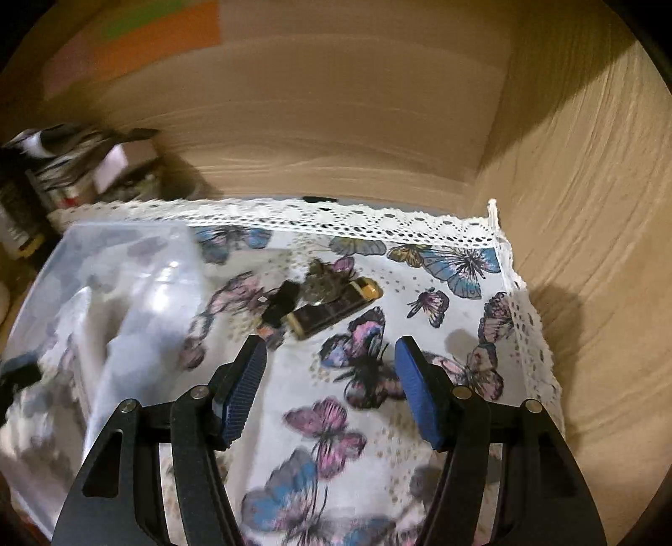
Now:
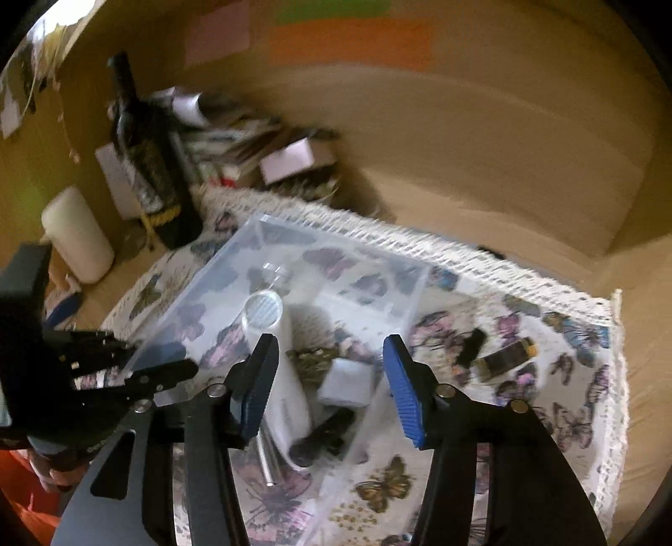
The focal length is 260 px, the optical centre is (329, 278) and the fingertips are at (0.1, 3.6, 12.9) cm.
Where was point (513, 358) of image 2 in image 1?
[338, 305]
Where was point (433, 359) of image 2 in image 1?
[236, 323]
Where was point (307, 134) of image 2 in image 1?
[124, 138]
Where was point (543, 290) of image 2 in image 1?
[384, 223]
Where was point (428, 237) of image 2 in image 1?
[236, 202]
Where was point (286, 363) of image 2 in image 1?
[89, 352]
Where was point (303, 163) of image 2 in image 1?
[120, 166]
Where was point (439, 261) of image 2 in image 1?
[247, 222]
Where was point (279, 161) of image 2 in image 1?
[105, 170]
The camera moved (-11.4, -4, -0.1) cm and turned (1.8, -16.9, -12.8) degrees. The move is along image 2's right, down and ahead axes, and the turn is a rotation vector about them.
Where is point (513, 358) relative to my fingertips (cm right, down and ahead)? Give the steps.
Match in image 1: (338, 305)
Lens distortion: too large to triangulate
Estimated depth: about 19.4 cm
Right of the camera: about 17.6 cm
Down from the camera: about 7.6 cm
Offset = (right, down, depth) - fingertips = (17.6, 7.6, 19.4) - (0.1, 3.6, 12.9) = (17.5, 4.0, 6.5) cm
Is that point where the fingertips would close? no
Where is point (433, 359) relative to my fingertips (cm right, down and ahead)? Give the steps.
Match in image 1: (236, 323)
Lens distortion: too large to triangulate
Estimated depth: about 20.8 cm
Right of the camera: about 9.1 cm
Down from the camera: about 7.1 cm
Offset = (right, down, depth) - fingertips = (9.1, 7.1, 20.8) - (0.1, 3.6, 12.9) = (9.0, 3.5, 7.9) cm
Is that point where the fingertips would close? no
